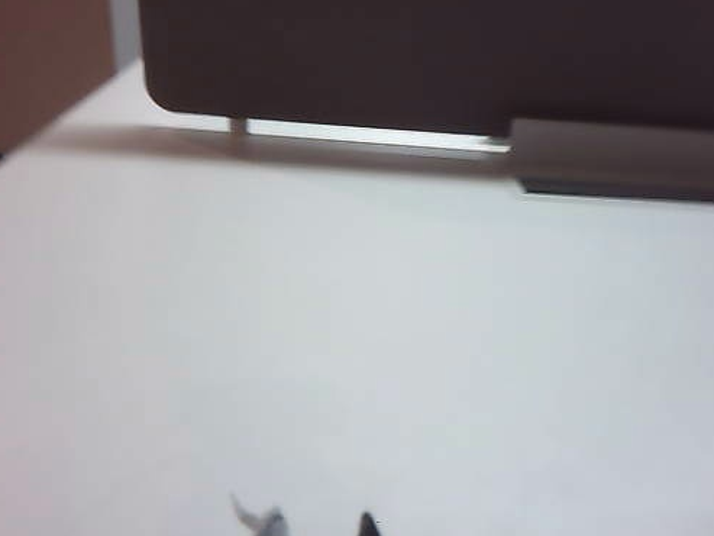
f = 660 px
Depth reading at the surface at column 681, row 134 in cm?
75.5 centimeters from the camera.
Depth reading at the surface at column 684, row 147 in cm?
76.2 centimeters from the camera.
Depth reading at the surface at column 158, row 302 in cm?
44.9 centimeters from the camera.
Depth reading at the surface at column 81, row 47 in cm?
184.9 centimeters from the camera.
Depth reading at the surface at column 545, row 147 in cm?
75.8 centimeters from the camera.
